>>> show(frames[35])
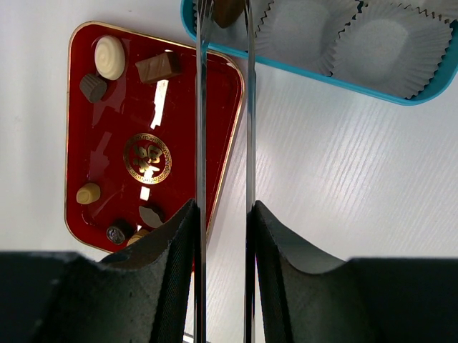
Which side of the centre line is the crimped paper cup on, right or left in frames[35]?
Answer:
right
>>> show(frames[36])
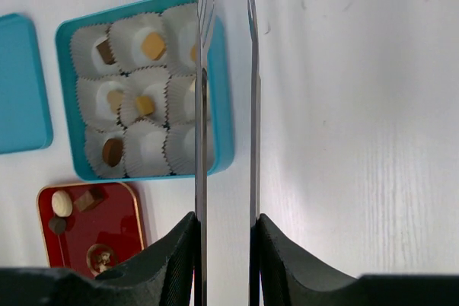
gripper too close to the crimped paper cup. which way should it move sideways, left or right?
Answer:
right
